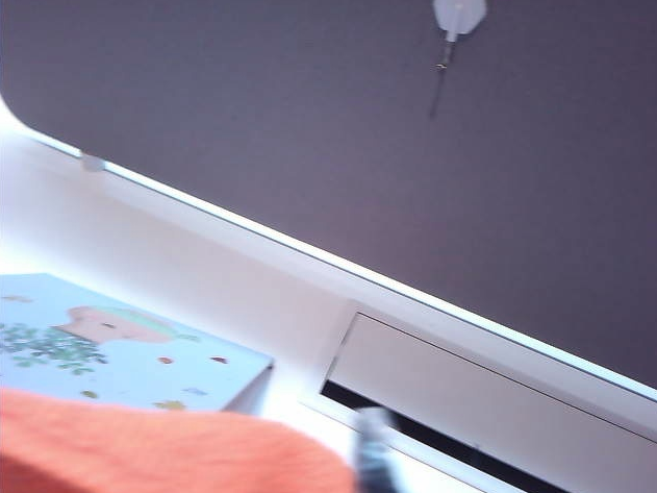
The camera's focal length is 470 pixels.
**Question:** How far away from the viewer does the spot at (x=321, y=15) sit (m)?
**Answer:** The spot at (x=321, y=15) sits about 0.320 m away.

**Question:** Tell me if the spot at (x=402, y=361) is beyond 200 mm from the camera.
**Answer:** Yes.

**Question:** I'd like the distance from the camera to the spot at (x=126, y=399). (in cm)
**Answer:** Maybe 21.4 cm.

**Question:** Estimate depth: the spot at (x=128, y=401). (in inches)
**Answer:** Somewhere near 8.4 in.

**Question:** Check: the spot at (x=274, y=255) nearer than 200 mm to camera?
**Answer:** No.

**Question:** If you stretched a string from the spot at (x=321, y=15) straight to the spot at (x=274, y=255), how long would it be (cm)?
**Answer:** Approximately 22.1 cm.

